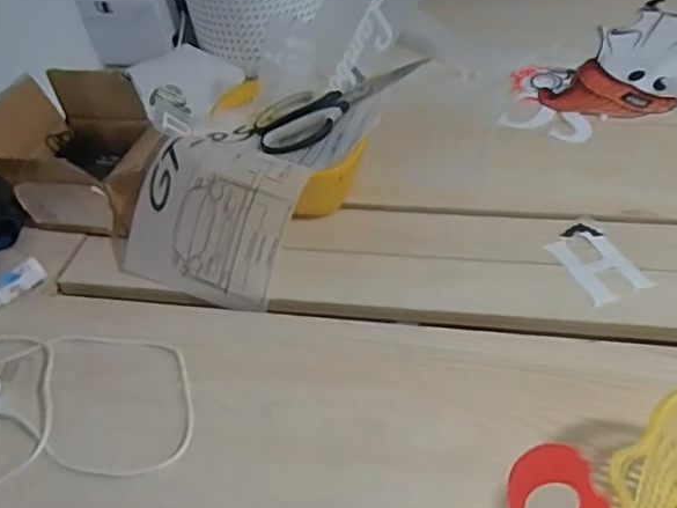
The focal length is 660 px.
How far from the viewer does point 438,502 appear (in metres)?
0.414

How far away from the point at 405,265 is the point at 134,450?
25.3 cm

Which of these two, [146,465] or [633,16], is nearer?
[146,465]

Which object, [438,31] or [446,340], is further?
[438,31]

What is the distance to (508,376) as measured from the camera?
0.467 m

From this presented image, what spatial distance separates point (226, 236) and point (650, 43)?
2.015 ft

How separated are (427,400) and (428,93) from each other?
1.485 feet

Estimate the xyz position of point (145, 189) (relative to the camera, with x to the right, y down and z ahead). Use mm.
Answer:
(-169, -57, 595)

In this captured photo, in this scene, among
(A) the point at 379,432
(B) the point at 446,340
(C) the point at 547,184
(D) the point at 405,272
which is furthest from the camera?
(C) the point at 547,184

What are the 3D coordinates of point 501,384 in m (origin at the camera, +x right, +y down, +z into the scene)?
(0.117, 0.094, 0.463)

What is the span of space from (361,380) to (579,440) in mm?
157

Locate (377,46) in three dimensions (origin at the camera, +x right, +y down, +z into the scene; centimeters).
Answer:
(4.1, -21.3, 67.8)

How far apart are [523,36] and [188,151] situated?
49.9cm

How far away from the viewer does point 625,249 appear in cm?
55.4

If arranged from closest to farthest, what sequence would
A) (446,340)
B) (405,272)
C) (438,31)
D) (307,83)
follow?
1. (446,340)
2. (405,272)
3. (307,83)
4. (438,31)

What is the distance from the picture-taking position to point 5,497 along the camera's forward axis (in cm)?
45.4

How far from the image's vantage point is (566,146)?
2.232ft

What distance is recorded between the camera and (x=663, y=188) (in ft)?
1.962

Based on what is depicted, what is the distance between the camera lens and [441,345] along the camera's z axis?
499 mm

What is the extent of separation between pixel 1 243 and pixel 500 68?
59.7cm

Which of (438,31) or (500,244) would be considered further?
(438,31)

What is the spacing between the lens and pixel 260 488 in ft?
1.411

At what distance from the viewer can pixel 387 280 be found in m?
0.553
